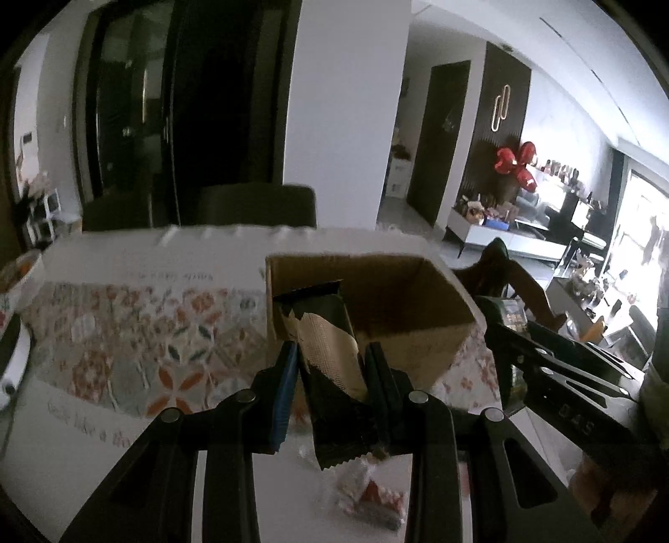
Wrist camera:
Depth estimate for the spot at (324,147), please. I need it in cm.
125.4 cm

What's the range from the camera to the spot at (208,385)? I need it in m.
0.314 m

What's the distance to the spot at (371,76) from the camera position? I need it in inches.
40.1 in

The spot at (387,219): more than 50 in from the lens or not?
Yes

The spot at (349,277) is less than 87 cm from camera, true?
Yes

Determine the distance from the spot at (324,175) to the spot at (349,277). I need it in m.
1.166 m

